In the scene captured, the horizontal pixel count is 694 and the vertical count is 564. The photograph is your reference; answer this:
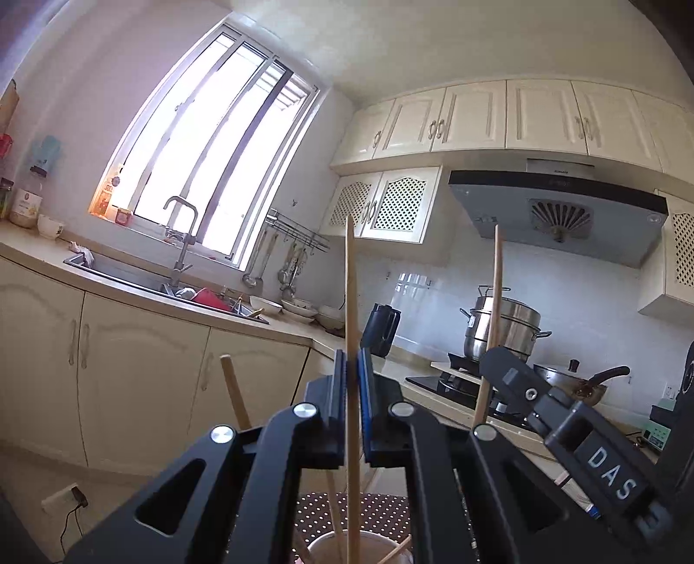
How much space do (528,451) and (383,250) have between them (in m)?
1.221

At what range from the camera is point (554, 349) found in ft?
2.926

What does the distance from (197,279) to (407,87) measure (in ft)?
5.418

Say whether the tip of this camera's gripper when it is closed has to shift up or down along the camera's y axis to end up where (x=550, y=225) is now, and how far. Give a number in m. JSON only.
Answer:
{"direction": "up", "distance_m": 0.303}

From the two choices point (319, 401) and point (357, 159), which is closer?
point (319, 401)

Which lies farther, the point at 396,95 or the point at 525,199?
the point at 396,95

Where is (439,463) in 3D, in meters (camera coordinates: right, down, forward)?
(0.024, 0.046, 0.058)

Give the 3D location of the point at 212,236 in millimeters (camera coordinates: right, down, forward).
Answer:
(-738, -295, 1292)

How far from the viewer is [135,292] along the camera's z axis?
1.863ft

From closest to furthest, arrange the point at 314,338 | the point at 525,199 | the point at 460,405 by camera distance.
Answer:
the point at 460,405 < the point at 525,199 < the point at 314,338

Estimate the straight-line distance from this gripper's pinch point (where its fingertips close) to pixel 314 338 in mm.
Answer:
950

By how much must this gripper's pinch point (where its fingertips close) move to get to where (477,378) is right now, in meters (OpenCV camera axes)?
(0.410, 0.243, 0.621)

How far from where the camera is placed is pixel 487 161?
96.4 centimetres

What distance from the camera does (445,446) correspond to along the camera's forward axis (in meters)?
0.064

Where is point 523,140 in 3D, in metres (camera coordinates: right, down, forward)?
(0.705, -0.611, 0.784)

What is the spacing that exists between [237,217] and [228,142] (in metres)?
0.443

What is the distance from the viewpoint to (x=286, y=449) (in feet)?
0.208

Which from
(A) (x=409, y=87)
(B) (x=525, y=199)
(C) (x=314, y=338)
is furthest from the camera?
(A) (x=409, y=87)

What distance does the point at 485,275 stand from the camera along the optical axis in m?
1.218

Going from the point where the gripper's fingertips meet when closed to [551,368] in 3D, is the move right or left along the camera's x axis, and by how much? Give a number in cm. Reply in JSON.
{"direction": "right", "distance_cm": 63.2}

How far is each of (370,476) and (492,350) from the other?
832 mm

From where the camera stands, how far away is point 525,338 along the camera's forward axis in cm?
76.0

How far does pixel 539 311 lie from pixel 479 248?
1.507 ft

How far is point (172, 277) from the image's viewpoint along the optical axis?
3.229 ft

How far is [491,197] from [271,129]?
1.301 m

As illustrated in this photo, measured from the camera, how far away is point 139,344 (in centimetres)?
58.0

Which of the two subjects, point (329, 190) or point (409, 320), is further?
point (329, 190)
